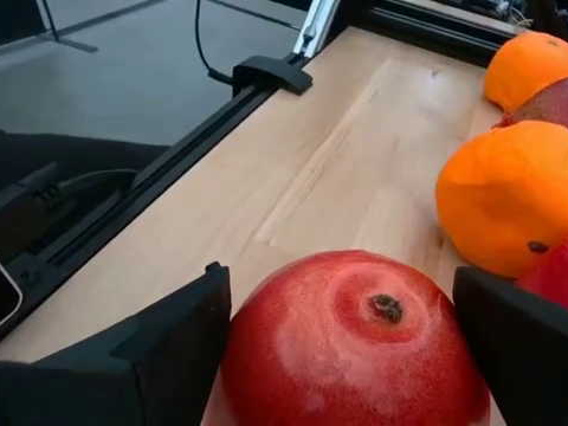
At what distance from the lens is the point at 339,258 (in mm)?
104

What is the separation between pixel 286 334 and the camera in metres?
0.086

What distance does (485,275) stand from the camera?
9.4 cm

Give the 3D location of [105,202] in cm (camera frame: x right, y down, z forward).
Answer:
(-9.0, -0.5, 20.1)

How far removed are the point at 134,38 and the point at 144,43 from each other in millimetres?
79

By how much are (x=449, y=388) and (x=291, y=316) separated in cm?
3.8

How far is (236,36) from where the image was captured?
2.285 meters

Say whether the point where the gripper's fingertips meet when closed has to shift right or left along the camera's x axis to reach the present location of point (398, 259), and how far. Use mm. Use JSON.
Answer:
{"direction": "right", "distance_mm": 41}

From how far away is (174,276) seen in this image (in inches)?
7.02

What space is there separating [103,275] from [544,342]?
0.168 metres

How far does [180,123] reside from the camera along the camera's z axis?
1.692 metres

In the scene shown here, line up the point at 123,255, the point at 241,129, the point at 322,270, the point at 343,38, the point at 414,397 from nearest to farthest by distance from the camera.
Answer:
1. the point at 414,397
2. the point at 322,270
3. the point at 123,255
4. the point at 241,129
5. the point at 343,38

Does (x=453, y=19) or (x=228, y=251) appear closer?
(x=228, y=251)

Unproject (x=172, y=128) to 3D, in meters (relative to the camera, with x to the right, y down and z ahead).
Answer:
(-0.470, -0.359, 1.661)

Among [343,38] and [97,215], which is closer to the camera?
[97,215]

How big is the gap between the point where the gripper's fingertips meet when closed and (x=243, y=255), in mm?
90

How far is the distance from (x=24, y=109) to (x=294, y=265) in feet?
6.402

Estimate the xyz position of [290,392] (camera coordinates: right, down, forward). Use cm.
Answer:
(0.1, 3.7, 7.9)

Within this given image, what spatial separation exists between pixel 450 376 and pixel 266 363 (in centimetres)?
4.1

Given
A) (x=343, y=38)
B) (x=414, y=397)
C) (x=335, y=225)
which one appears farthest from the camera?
(x=343, y=38)

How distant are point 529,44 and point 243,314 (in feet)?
1.077

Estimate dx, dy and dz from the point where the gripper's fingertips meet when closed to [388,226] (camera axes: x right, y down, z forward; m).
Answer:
(0.040, -0.012, 0.104)

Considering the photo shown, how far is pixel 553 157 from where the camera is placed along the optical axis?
0.501 feet

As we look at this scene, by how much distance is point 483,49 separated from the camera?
37.7 cm

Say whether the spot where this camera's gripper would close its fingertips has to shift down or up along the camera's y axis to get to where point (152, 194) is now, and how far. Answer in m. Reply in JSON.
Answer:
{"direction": "up", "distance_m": 0.029}

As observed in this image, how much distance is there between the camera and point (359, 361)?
80 millimetres
